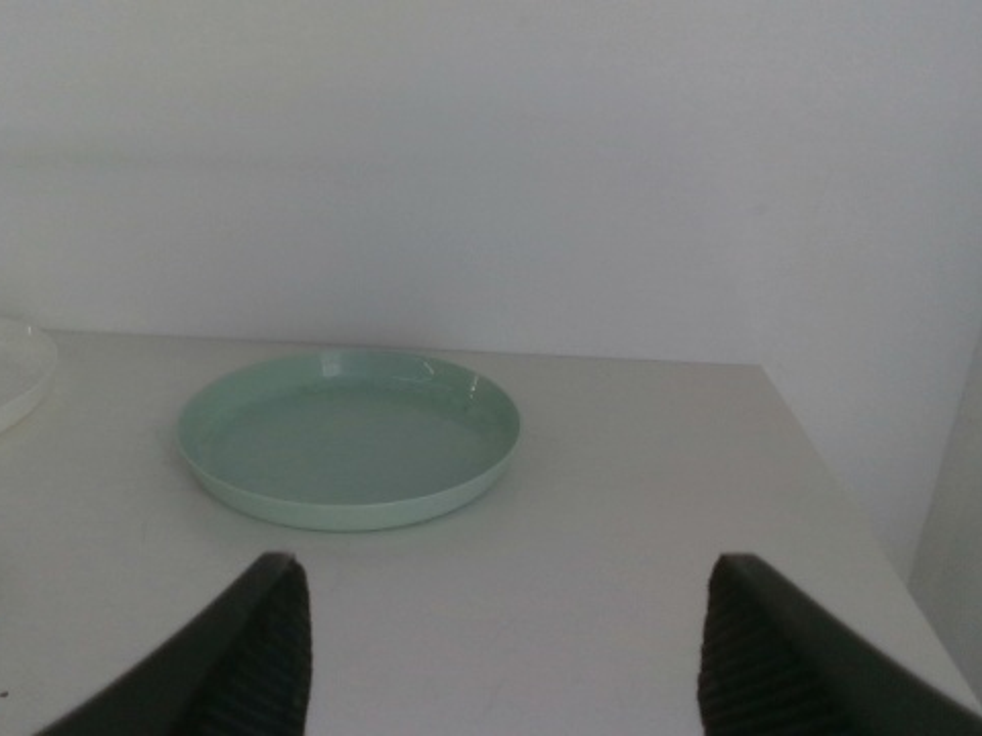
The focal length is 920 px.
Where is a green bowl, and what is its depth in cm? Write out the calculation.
Position in the image: (344, 440)
Edge pixels: (179, 440), (516, 440)
Span in the image = 516 - 179 = 337 px
Real span ≈ 18.2 cm
Distance from the camera = focal length × real span / span in the image = 920 × 18.2 / 337 = 49.7 cm
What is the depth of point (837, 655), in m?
0.09
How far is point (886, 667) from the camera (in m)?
0.09
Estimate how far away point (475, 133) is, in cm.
58.9
